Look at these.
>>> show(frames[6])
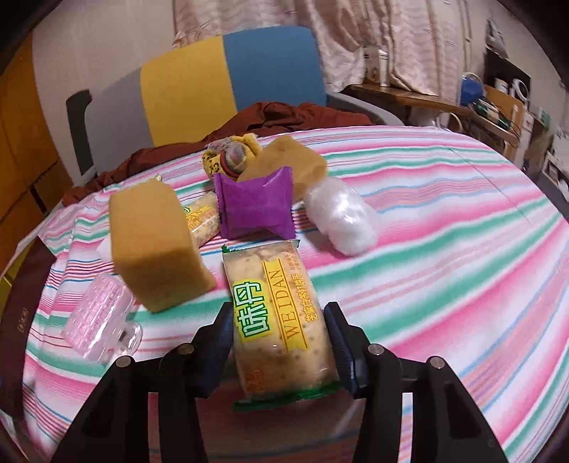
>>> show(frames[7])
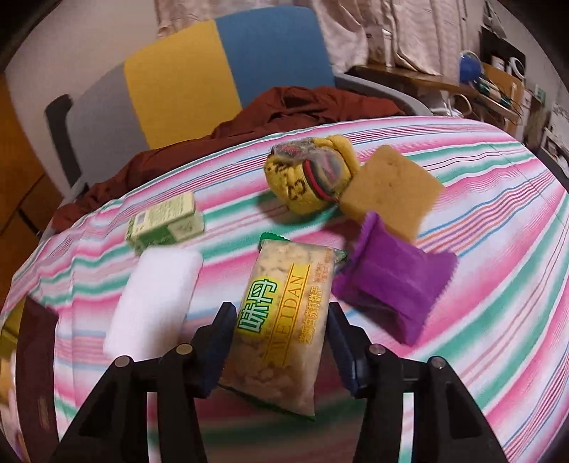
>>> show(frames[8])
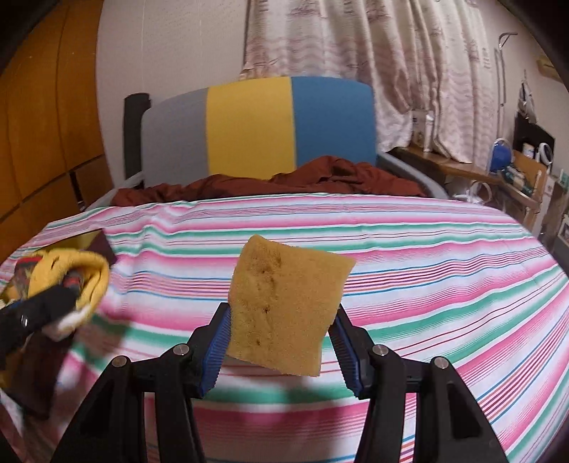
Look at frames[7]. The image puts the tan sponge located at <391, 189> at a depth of 132 mm.
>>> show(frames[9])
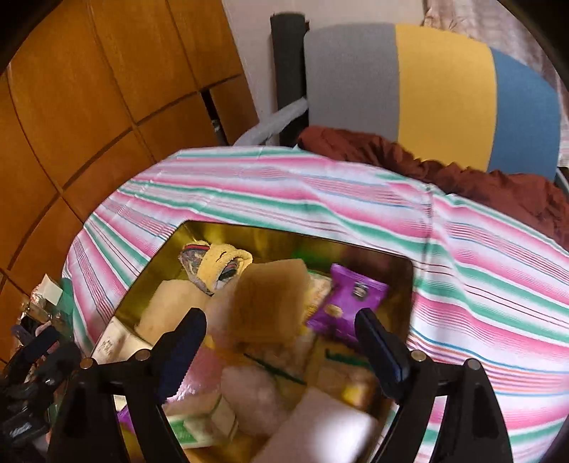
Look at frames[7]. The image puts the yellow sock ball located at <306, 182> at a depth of 142 mm.
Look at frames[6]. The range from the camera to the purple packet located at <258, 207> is 160 mm.
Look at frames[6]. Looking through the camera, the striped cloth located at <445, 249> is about 142 mm away.
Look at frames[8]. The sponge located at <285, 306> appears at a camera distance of 101 mm.
